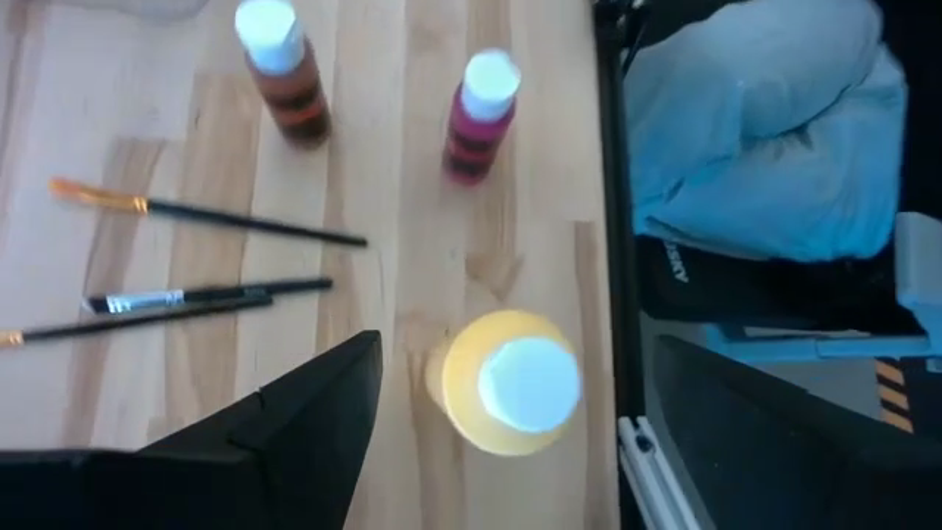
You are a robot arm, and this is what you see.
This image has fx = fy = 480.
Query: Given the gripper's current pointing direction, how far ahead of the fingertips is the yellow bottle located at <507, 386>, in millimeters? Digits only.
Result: 15
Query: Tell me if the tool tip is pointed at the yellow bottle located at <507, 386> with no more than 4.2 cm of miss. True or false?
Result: true
